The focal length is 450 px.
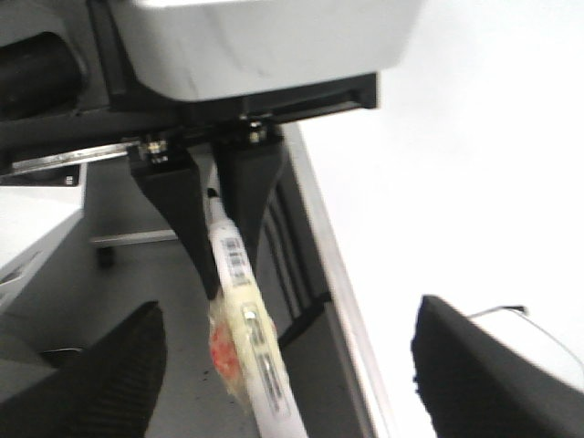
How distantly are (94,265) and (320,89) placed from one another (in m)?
1.238

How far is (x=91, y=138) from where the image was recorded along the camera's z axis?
0.533ft

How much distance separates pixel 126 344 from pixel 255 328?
0.077 meters

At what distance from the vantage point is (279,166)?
0.592 feet

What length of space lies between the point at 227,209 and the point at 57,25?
0.111 m

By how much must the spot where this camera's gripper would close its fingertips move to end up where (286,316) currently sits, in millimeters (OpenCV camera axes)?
(-15, 126, 544)

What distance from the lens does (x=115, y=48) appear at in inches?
5.73

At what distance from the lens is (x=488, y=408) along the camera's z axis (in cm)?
7.9

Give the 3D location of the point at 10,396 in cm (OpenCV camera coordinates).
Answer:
(-39.5, 25.9, 62.2)

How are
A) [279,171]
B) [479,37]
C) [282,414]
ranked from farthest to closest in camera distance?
1. [479,37]
2. [279,171]
3. [282,414]

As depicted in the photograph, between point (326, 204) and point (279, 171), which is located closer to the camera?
point (279, 171)

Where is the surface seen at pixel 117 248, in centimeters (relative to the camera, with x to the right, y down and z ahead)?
(-51.4, 11.3, 129.4)

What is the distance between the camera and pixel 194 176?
0.166 m

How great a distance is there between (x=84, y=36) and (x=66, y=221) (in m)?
0.385

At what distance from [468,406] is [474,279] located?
0.308 metres

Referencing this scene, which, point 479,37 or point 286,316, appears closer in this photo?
point 479,37

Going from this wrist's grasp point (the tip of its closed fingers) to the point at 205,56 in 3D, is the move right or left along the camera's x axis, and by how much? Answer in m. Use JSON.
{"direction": "left", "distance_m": 0.018}

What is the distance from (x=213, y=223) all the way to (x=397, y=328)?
252 millimetres

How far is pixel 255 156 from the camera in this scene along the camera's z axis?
0.568 feet

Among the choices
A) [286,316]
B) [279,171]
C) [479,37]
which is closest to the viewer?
[279,171]

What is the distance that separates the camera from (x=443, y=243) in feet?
1.286

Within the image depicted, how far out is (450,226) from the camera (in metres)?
0.394

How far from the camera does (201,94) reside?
92mm

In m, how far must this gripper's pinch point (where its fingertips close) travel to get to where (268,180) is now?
0.079

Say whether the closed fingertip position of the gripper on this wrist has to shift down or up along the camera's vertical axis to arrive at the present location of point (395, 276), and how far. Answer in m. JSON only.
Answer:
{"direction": "down", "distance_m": 0.029}

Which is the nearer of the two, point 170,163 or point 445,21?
point 170,163

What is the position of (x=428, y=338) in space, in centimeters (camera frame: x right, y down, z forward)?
(3.1, 3.0, 10.5)
